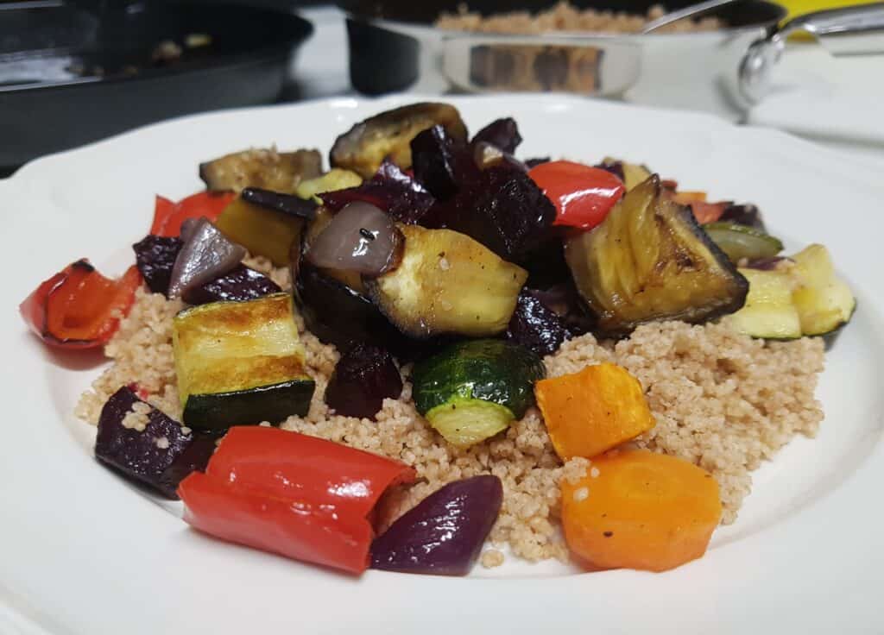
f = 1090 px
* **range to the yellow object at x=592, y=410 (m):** 0.262
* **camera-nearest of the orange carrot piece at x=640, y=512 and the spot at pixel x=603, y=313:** orange carrot piece at x=640, y=512
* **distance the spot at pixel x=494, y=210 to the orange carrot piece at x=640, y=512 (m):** 0.089
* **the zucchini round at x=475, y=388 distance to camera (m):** 0.263
